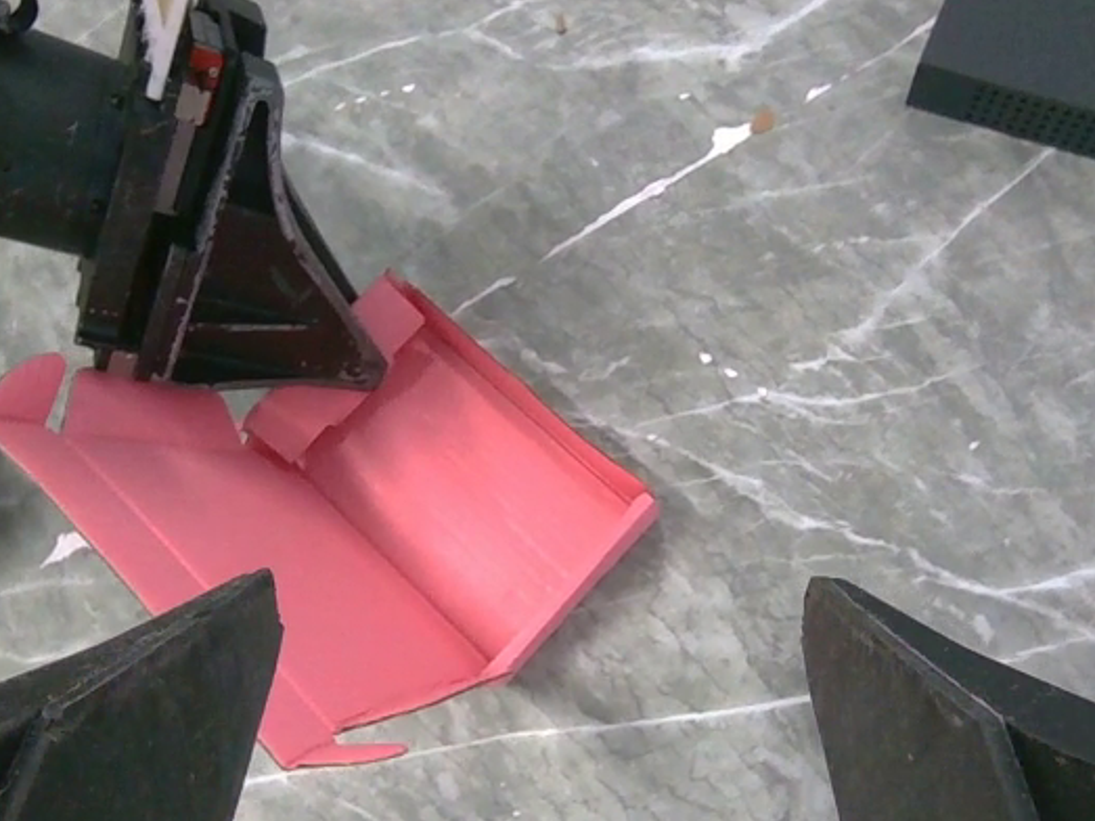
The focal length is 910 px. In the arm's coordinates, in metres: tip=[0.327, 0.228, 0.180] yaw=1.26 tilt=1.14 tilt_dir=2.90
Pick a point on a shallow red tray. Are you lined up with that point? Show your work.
Shallow red tray: at (438, 516)
Spot straight below the gripper: (633, 667)
Offset right in the picture ≈ -0.070 m
Offset up in the picture ≈ 0.055 m
Picture right, in the arm's axes = (cos(yaw), sin(yaw)) = (cos(1.26), sin(1.26)) = (0.306, 0.952)
Picture up, in the arm's axes = (-sin(yaw), cos(yaw)) = (-0.952, 0.306)
Move = offset right * picture right + offset up * picture up = -0.070 * (0.306, 0.952) + 0.055 * (-0.952, 0.306) = (-0.074, -0.050) m
Goal = tip + move = (0.327, 0.228) + (-0.074, -0.050) = (0.253, 0.178) m
Distance to move = sqrt((-0.074)^2 + (-0.050)^2) = 0.089 m
Lined up (within 0.02 m)? 0.089 >= 0.02, so no
